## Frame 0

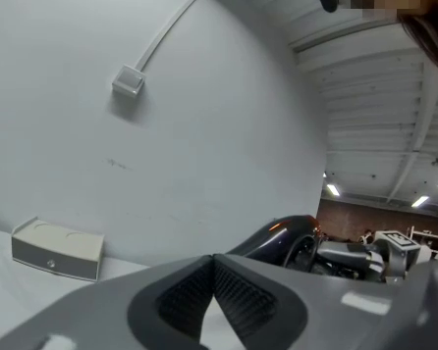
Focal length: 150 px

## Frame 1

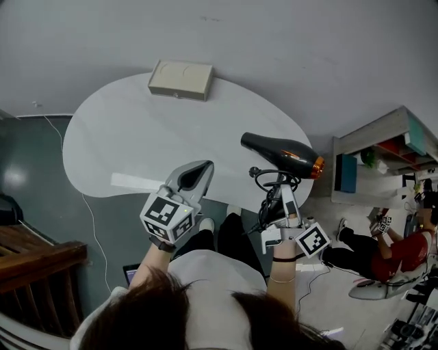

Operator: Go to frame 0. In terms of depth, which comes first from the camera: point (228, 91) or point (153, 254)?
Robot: point (153, 254)
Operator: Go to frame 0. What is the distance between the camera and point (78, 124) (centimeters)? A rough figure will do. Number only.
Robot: 33
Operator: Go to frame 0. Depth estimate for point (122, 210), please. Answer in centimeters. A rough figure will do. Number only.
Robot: 42
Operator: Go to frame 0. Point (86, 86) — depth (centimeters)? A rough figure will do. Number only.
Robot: 33
